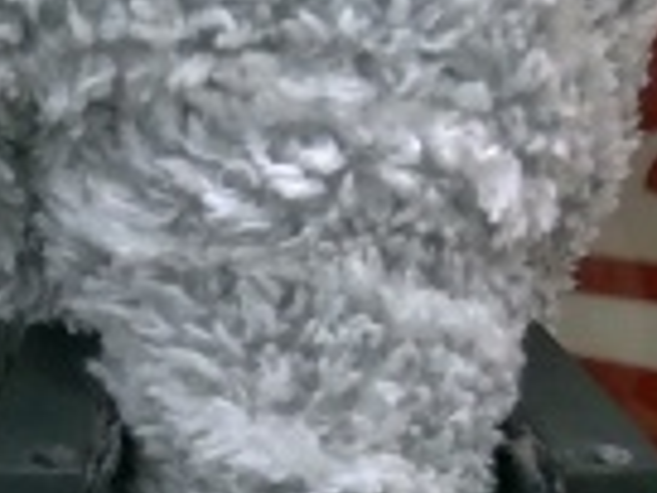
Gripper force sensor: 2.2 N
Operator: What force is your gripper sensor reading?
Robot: My gripper force sensor reads 2.2 N.
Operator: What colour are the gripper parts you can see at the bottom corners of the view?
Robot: They are a dark, blackish grey.
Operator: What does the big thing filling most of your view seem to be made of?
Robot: Soft, fluffy fabric or plush
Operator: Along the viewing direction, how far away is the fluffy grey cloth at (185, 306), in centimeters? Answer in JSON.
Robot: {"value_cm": 8.0}
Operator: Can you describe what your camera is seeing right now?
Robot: A fluffy, light grey item fills most of my view, and it looks close and slightly blurry. Dark parts, probably my gripper's fingers, show at the lower left and lower right. Behind it on the right is a surface with reddish-brown and cream bands.
